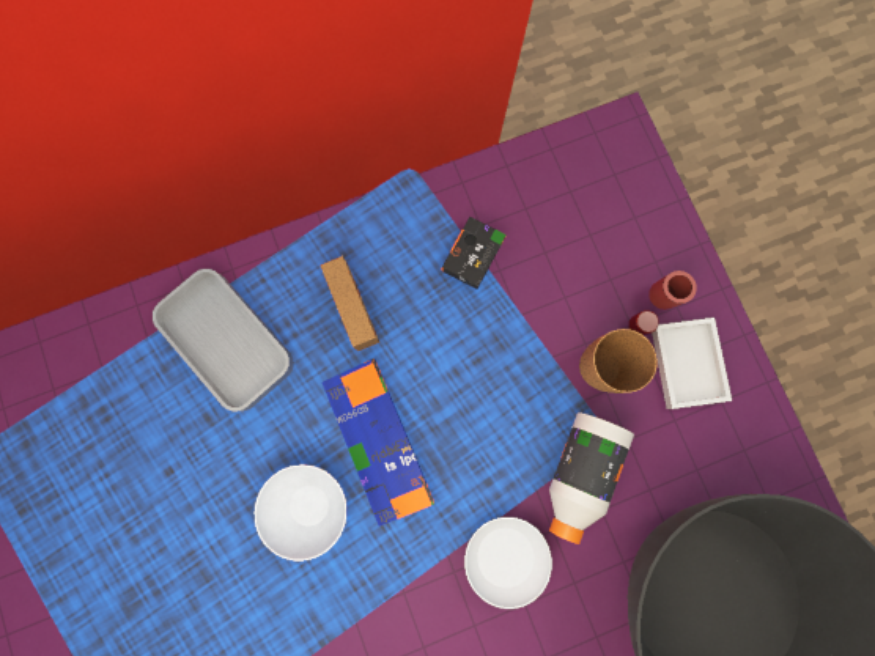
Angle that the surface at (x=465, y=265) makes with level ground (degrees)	0 degrees
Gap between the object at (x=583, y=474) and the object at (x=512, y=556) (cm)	0.8 cm
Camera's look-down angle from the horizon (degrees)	82 degrees
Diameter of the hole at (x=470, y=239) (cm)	1.3 cm
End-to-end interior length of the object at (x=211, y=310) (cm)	13.5 cm
